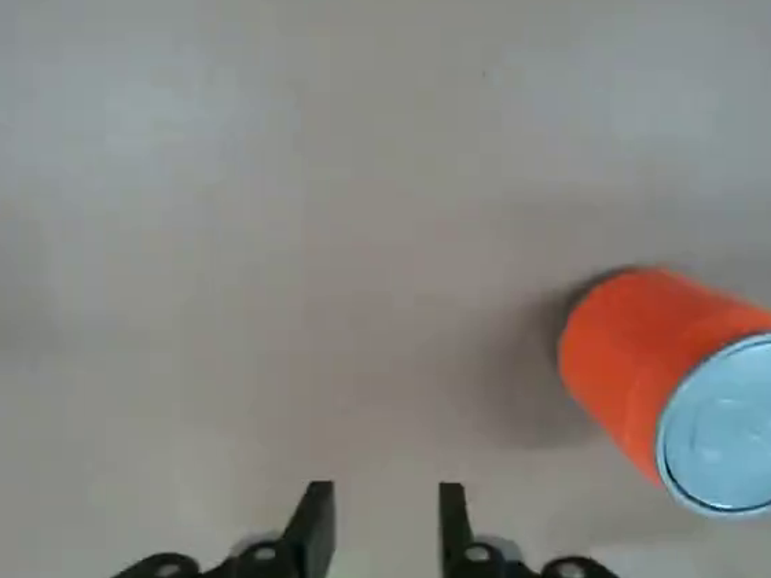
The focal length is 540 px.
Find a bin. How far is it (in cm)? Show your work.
Pixel: (675, 386)
Edge pixels: (642, 472), (756, 308)
Apparent size = √((756 - 642)² + (472 - 308)²) = 200 px
Actual size ≈ 16.2 cm
Depth = focal length × actual size / apparent size = 540 × 16.2 / 200 = 43.7 cm
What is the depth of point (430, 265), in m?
0.556
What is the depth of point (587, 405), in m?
0.540
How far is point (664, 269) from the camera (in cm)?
57.2
